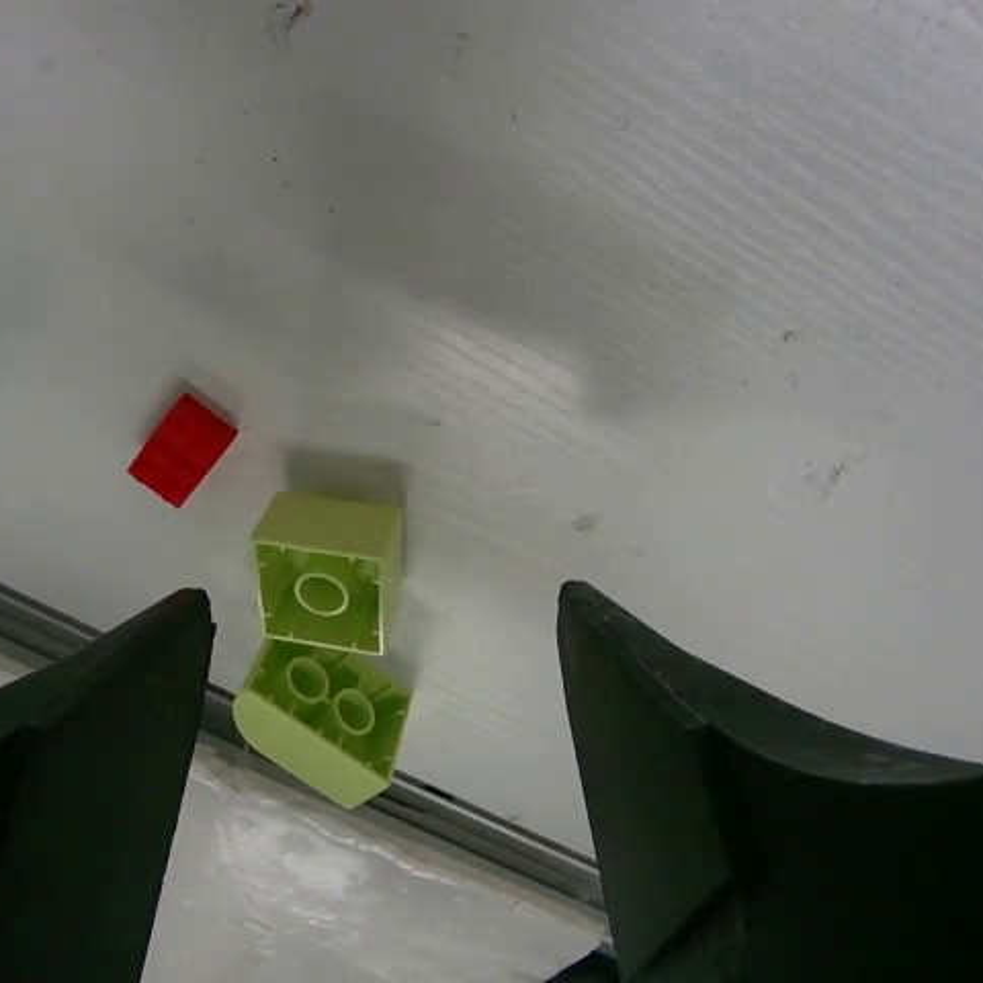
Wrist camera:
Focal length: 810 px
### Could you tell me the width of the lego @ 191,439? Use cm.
Approx. 1.6 centimeters.

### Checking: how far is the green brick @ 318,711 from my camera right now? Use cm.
Approx. 21.9 centimeters.

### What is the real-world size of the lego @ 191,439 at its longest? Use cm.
Approx. 2.5 centimeters.

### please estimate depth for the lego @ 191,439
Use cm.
Approx. 19.0 centimeters.

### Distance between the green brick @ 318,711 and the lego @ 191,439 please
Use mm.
Approx. 82 millimeters.

